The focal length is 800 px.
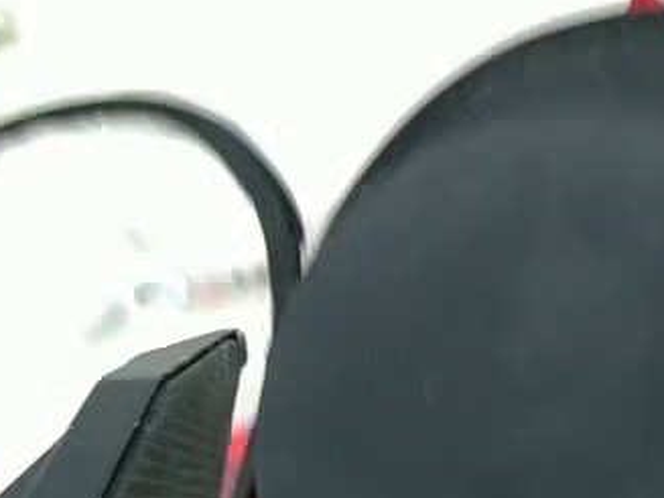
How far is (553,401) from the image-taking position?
22.1 centimetres

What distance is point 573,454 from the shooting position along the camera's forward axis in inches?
8.25

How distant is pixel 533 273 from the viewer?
24.4cm

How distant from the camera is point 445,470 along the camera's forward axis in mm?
223

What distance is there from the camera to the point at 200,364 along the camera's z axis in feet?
0.304

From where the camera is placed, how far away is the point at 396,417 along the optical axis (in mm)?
237

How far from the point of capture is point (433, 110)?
1.022ft

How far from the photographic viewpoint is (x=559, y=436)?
214 mm

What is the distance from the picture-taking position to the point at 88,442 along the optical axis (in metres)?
0.074
